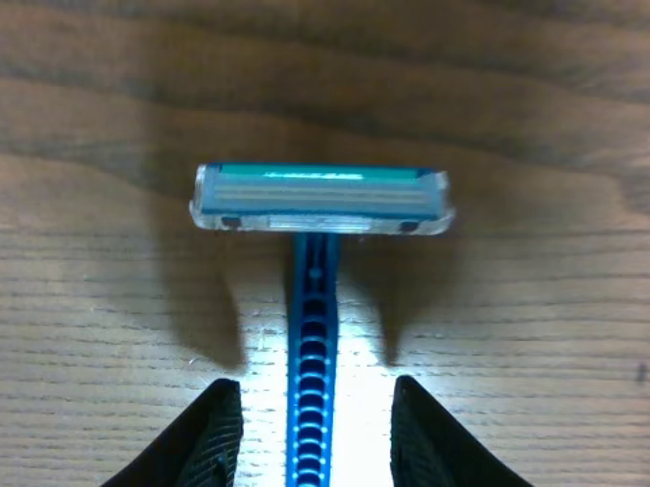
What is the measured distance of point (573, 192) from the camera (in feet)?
0.308

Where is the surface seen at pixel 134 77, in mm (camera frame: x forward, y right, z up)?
(83, -37, 32)

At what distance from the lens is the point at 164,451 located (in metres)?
0.062

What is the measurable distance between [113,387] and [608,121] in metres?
0.124

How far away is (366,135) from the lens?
3.47 inches

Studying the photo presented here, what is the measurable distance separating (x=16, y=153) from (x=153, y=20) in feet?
0.128

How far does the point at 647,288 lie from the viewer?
101mm

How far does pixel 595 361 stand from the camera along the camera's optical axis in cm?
10.7

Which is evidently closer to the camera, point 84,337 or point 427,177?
point 427,177

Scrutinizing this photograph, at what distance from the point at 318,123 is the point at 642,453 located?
0.384 feet

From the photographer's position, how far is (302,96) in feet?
0.280

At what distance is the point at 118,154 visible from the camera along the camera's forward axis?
8.7 centimetres

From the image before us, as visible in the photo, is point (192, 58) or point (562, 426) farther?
point (562, 426)

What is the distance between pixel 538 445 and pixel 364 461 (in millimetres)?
44

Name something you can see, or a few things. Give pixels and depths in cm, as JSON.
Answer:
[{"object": "razor", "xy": [322, 199], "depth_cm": 7.4}]

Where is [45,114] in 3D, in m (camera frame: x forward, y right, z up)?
(0.084, -0.056, 0.026)

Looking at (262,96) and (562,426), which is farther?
(562,426)

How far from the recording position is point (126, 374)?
0.103m
